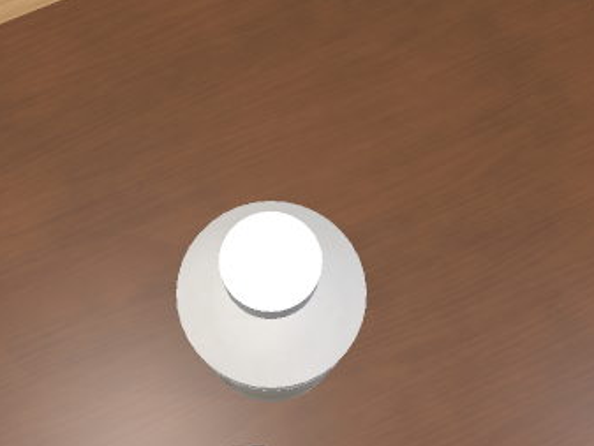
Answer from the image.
The point at x=524, y=228 vs the point at x=289, y=270: is the first one nearer the camera?
(A) Yes (B) No
B
Depth of the bottle at x=272, y=288 from the viewer?
(A) 7.8 inches (B) 11.9 inches
A
Work out how far the point at x=187, y=96 is from the camera's viewpoint.
(A) 14.7 inches (B) 4.0 inches (C) 7.6 inches (D) 2.0 inches
A
how far away is the point at x=415, y=111 from the camera in this shot
(A) 14.8 inches (B) 9.8 inches (C) 33.5 inches (D) 22.2 inches
A
what depth is the point at x=464, y=203 at
(A) 20.1 inches (B) 7.1 inches (C) 14.2 inches (D) 10.1 inches
C
How far off is the point at x=385, y=337 from whoever took this picture?
(A) 57.5 inches (B) 13.4 inches (C) 27.7 inches
B
Please compute the straight-line distance between the point at x=587, y=362 and the point at x=464, y=203.
(A) 3.8 inches (B) 1.9 inches
A
